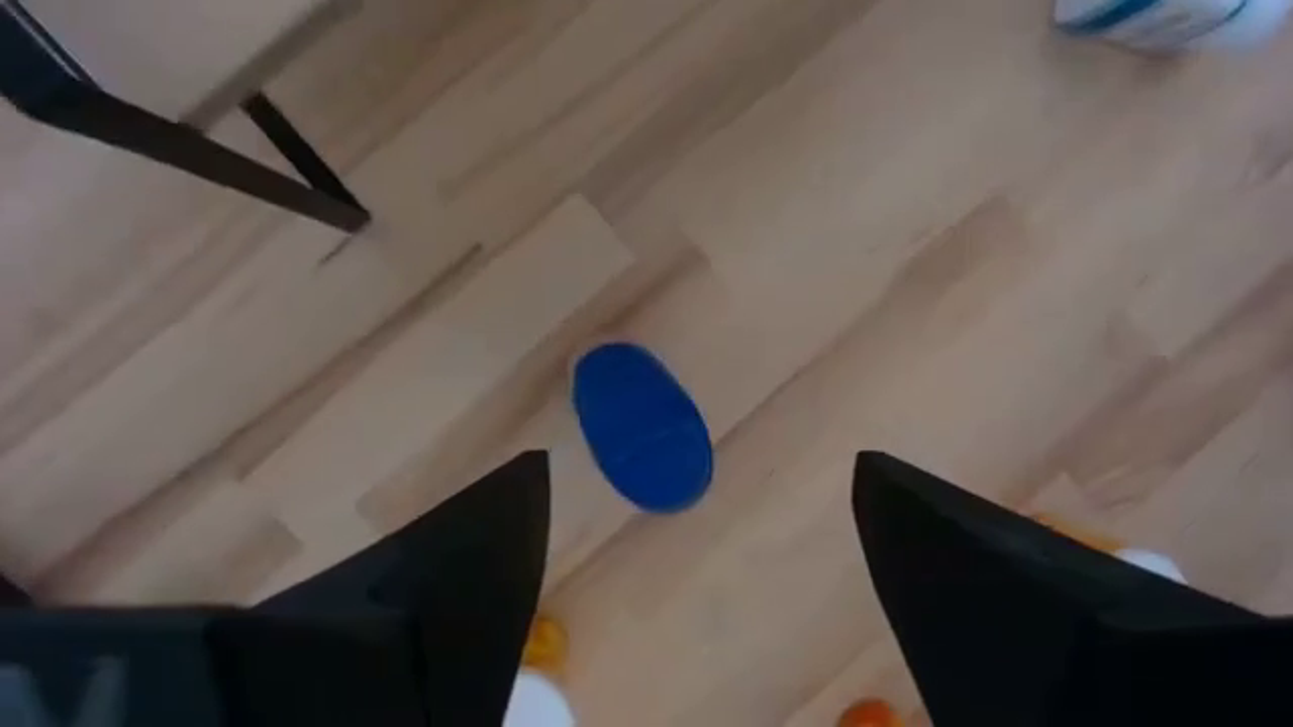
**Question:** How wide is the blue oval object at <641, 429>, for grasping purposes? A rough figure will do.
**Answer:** 4 centimeters

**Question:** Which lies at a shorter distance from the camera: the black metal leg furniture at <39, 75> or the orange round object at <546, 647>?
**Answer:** the black metal leg furniture

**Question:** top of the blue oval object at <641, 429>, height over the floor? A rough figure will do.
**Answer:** 9 centimeters

